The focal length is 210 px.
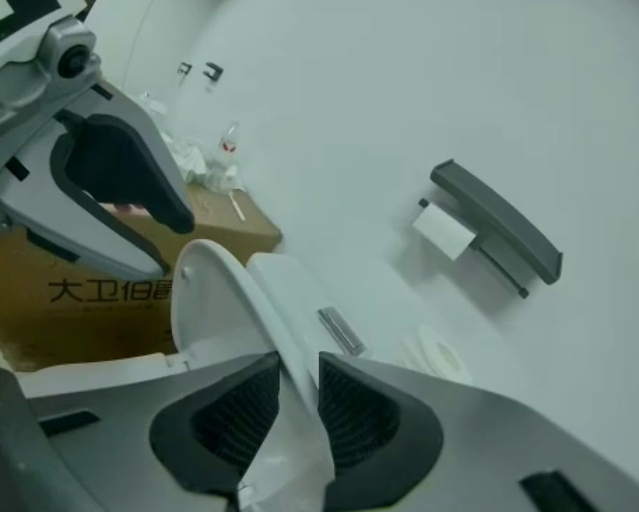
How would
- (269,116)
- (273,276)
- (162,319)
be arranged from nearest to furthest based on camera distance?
(273,276) < (162,319) < (269,116)

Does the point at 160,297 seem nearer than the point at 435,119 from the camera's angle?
No

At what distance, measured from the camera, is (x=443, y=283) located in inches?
16.48

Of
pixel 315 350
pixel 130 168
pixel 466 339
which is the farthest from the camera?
pixel 466 339

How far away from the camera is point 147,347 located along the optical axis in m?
0.575

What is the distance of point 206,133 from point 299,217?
96.6 cm

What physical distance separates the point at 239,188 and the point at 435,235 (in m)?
0.685

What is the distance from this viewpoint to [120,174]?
10.1 cm

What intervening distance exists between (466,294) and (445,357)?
24.4cm

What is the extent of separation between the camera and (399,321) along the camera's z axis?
0.463 m

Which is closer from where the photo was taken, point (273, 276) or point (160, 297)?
point (273, 276)

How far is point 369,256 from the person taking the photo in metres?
0.512

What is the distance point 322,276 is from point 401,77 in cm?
60.0

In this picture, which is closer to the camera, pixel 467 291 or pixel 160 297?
pixel 467 291

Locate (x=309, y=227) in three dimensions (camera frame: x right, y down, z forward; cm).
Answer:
(-2.8, -8.4, 61.3)

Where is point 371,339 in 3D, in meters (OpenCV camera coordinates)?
(0.128, 0.203, 0.494)

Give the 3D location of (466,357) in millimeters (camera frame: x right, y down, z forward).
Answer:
(313, 212, 378)

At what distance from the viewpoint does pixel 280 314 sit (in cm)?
28.0

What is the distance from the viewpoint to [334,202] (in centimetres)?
57.0

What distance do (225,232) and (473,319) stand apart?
23.56 inches

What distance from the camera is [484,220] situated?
1.022ft

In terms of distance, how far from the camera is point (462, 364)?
0.228 metres

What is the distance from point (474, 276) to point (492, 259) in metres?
0.052
